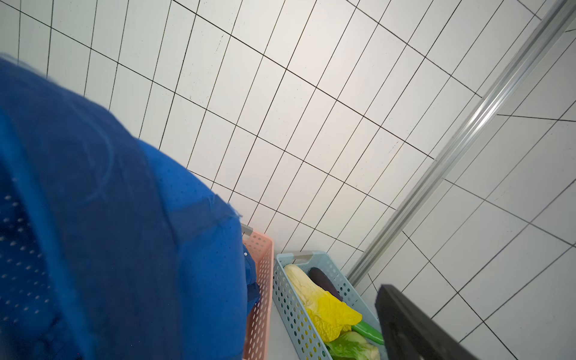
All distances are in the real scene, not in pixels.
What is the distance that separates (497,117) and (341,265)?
0.53m

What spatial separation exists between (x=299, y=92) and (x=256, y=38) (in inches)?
5.51

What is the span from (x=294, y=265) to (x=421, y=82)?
0.51 meters

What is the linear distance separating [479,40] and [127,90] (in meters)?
0.79

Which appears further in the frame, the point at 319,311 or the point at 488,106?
the point at 488,106

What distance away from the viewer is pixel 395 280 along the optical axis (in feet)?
1.84

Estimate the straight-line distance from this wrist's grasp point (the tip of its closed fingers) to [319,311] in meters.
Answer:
0.39

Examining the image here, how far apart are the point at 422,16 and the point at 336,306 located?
598mm

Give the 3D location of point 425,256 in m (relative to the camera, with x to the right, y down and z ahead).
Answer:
(0.382, 0.186, 0.525)

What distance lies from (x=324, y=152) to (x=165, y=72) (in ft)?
1.37

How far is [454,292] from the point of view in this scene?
0.44 metres

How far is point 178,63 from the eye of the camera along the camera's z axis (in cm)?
45.3

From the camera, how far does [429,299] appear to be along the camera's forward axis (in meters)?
0.48

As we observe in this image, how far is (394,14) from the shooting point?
1.379ft

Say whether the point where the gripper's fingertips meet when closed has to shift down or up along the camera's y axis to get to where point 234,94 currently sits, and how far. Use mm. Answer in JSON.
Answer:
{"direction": "up", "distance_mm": 240}

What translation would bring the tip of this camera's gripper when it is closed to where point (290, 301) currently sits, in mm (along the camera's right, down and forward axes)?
(24, 204, 356)

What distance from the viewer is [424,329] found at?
0.07m

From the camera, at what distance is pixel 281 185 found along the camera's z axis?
0.56 m

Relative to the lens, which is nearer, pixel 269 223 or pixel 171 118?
pixel 171 118

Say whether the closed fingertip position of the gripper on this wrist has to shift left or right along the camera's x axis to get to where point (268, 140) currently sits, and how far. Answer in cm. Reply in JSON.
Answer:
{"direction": "left", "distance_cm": 3.0}

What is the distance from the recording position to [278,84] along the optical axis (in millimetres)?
469

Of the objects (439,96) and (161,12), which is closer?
(161,12)

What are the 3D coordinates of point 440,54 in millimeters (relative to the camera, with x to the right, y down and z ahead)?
(355, -258, 443)

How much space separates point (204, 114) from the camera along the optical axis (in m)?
0.49

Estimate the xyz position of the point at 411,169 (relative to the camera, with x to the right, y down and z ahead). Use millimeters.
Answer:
(350, -26, 533)
